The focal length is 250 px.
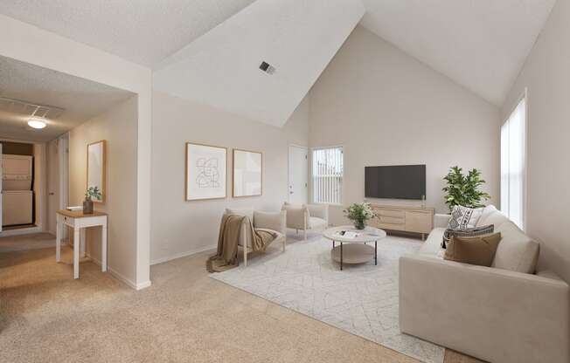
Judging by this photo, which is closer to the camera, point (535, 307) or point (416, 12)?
point (535, 307)

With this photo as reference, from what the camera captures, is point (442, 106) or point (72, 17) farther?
point (442, 106)

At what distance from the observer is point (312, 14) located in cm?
404

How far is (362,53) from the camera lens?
247 inches

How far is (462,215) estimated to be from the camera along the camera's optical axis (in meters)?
3.61

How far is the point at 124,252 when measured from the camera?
3.11 m

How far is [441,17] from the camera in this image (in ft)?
10.6

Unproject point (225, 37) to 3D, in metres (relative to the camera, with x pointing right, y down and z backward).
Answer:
(-0.84, -2.01, -3.56)

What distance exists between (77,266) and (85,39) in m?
2.61

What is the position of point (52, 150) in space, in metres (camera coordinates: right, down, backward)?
(-5.17, -0.69, -5.68)

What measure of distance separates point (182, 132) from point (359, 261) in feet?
10.9

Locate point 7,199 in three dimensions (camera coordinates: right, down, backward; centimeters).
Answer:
(-682, 44, -626)

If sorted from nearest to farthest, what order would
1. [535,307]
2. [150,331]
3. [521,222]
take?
1. [535,307]
2. [150,331]
3. [521,222]

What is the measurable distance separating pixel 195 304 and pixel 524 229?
3634 millimetres

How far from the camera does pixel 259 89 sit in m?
4.79

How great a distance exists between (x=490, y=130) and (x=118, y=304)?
6.39 meters

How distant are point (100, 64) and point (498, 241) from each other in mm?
3970

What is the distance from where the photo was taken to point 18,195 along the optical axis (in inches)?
252

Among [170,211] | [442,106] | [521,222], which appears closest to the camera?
[521,222]

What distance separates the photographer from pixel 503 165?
4379 millimetres

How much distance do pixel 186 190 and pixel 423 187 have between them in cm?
475

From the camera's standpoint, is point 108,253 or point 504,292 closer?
point 504,292

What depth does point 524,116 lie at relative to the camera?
2.81 meters
